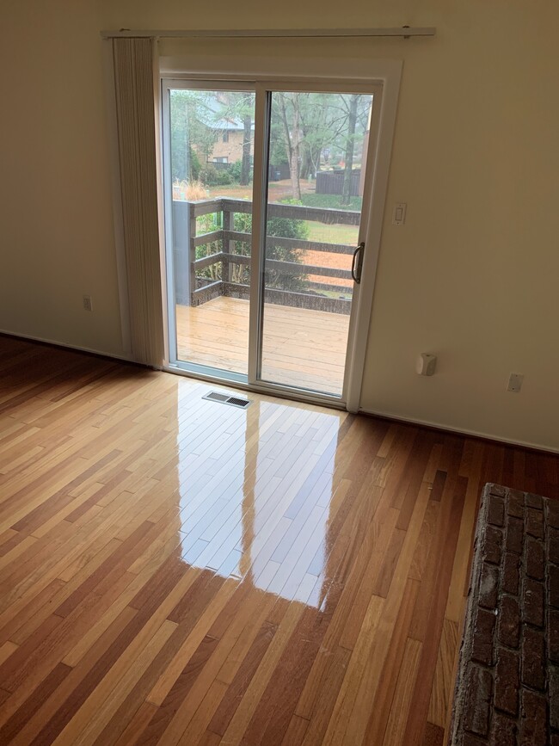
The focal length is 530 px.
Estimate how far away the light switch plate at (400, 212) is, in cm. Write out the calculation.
Edges: (400, 203), (398, 225)
Actual size ≈ 13.1 cm
Size in pixels = √((400 - 398)² + (225 - 203)²) = 22 px
Distance = focal length × actual size / size in pixels = 530 × 13.1 / 22 = 315.6 cm
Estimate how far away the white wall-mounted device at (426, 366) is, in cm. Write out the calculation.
Edges: (426, 353), (426, 376)
Actual size ≈ 14.8 cm
Size in pixels = 376 - 353 = 23 px
Distance = focal length × actual size / size in pixels = 530 × 14.8 / 23 = 341.0 cm
